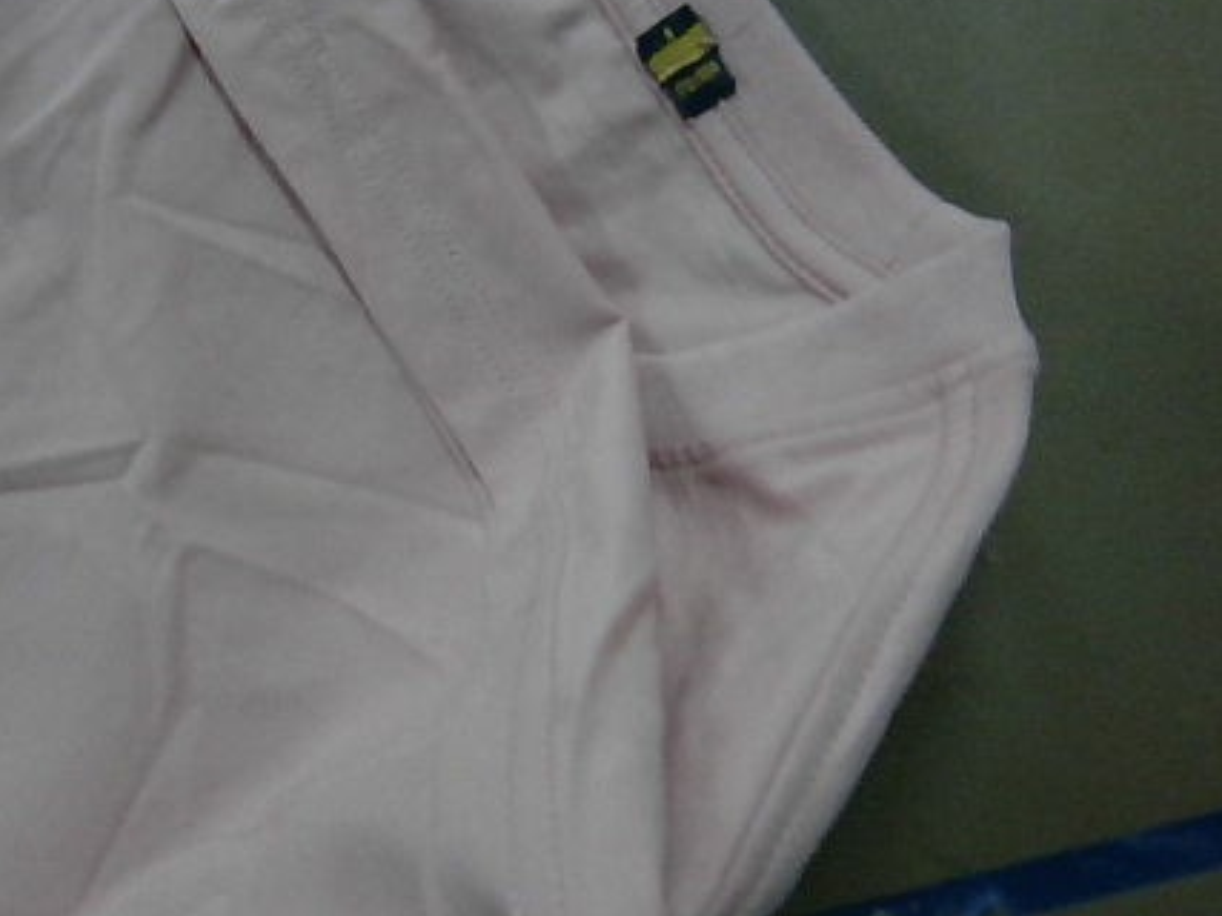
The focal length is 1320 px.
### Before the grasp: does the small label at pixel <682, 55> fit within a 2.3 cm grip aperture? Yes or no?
yes

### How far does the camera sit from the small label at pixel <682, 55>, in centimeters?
23.6 cm

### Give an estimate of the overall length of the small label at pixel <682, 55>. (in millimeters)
18 mm

